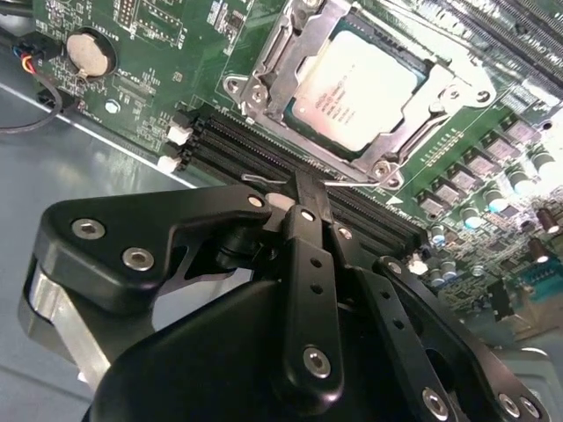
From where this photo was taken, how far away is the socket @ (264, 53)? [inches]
5.8 in

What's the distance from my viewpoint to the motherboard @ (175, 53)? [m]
0.161 m

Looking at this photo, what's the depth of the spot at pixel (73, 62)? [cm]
16.8 cm

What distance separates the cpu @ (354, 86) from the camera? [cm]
14.7 cm

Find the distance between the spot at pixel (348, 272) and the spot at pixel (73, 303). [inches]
2.8 in

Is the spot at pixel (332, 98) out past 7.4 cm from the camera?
yes

